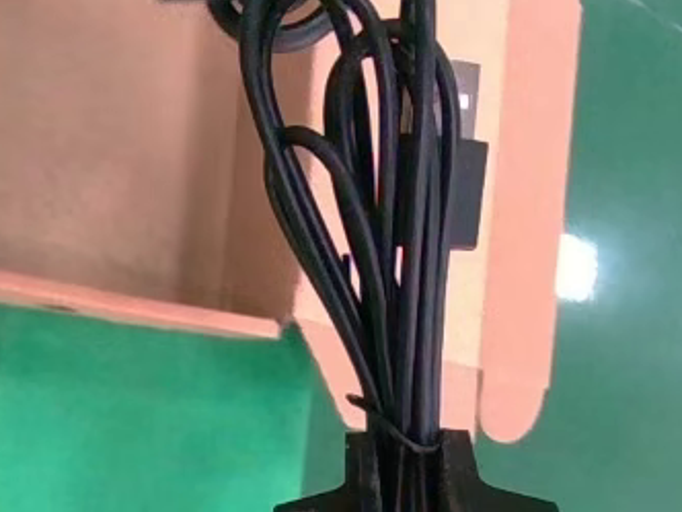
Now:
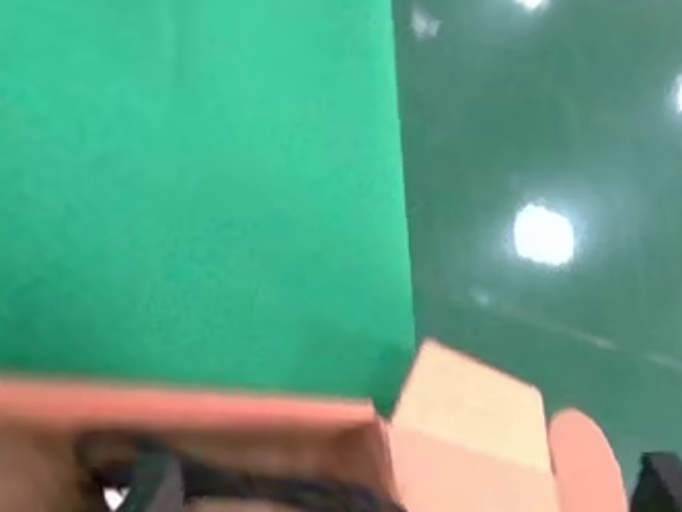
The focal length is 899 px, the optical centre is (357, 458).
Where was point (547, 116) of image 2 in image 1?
out of view
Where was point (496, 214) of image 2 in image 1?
out of view
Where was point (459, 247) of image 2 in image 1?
out of view
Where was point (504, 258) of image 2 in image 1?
out of view
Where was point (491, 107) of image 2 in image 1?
out of view
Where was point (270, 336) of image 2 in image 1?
out of view
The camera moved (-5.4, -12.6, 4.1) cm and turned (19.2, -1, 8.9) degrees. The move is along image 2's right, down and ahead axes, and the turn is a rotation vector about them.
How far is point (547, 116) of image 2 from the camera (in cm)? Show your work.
Match in image 1: out of view, so can't triangulate
Estimated depth ≈ 162.7 cm
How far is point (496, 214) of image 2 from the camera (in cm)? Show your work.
Match in image 1: out of view, so can't triangulate
Estimated depth ≈ 147.8 cm
